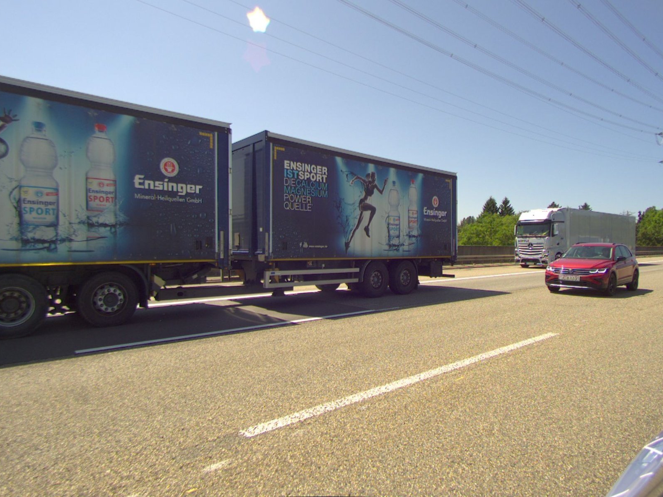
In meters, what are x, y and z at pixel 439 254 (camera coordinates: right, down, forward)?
(3.51, 0.18, 13.47)

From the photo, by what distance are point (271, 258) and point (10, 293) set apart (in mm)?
4720

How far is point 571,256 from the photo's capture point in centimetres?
1365

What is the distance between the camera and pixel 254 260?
385 inches

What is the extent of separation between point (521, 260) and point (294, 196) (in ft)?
75.9

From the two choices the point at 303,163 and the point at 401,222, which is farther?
the point at 401,222

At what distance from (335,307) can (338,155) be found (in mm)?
3776

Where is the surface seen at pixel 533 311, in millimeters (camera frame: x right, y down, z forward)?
(4567, 1364, 9377)

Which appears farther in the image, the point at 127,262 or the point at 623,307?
the point at 623,307

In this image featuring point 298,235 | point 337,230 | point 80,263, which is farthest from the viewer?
point 337,230

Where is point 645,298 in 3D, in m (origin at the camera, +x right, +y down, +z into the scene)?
(8.86, 1.36, 11.72)

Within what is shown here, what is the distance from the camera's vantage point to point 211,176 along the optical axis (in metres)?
8.44

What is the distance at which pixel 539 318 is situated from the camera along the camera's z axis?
838 centimetres

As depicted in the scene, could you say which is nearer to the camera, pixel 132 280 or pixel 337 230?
pixel 132 280

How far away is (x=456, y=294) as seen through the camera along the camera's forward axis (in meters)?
12.4

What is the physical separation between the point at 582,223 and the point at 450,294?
22051mm

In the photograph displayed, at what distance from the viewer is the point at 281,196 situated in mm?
9511

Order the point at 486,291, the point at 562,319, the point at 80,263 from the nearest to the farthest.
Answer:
the point at 80,263 → the point at 562,319 → the point at 486,291

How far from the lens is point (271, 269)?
9763mm

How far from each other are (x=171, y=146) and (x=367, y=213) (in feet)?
17.9

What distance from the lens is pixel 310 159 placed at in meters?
10.1

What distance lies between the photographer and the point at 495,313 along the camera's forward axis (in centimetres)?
901

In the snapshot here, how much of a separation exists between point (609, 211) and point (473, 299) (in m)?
27.8
